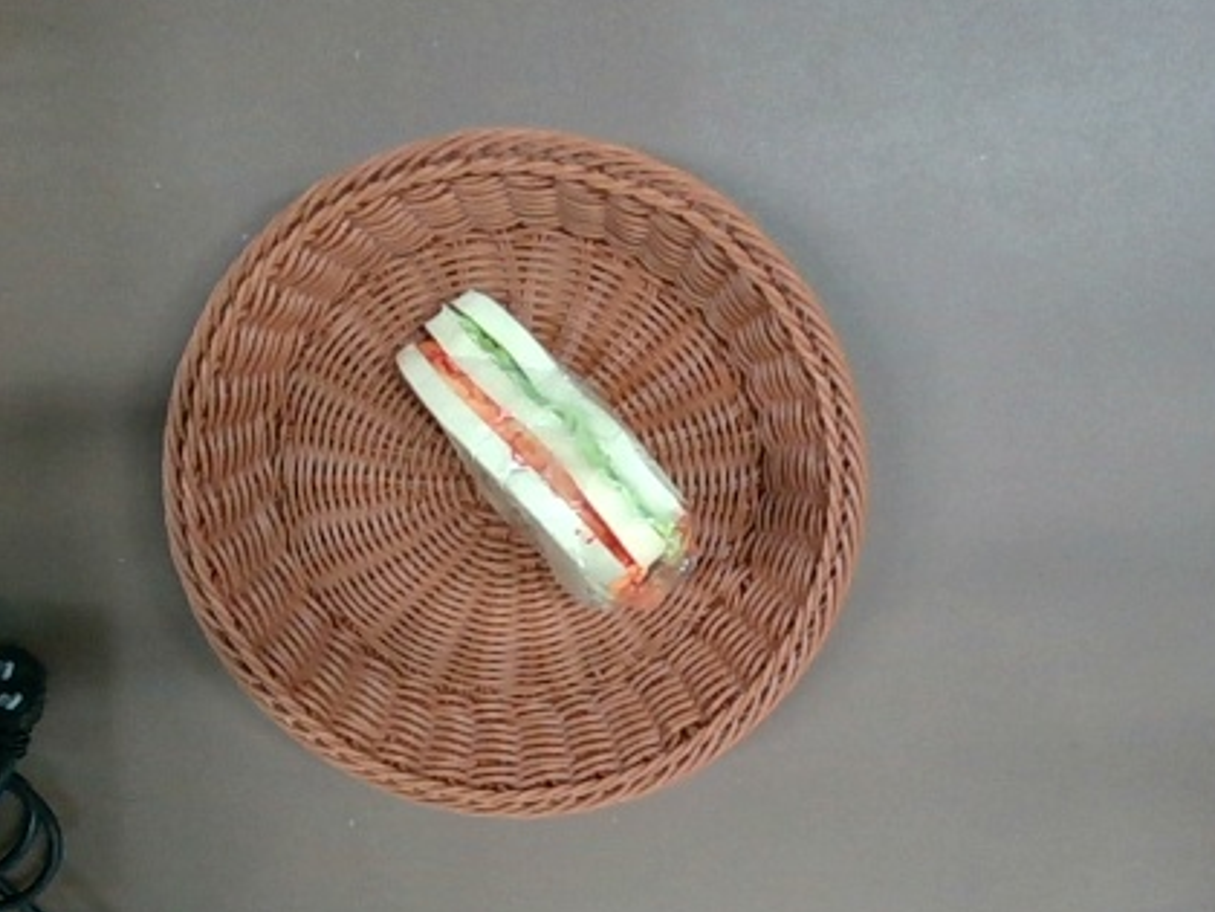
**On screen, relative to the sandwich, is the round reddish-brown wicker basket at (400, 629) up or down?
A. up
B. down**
B

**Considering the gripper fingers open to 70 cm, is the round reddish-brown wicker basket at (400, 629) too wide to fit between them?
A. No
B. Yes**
A

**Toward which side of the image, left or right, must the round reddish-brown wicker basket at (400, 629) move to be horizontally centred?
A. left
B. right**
B

